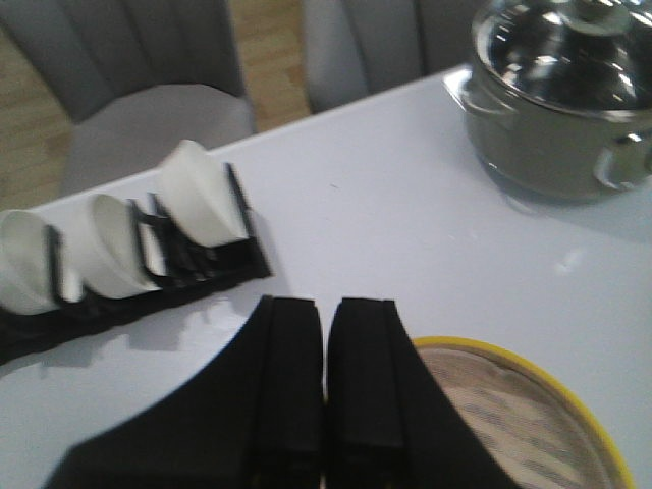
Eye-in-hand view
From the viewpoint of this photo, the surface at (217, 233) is 0.515 m away.
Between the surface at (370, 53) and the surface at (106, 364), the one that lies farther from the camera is the surface at (370, 53).
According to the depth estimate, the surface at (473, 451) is 0.072 m from the camera.
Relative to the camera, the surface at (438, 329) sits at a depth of 0.527 m.
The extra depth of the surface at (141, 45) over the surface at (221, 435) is 1.153 m.
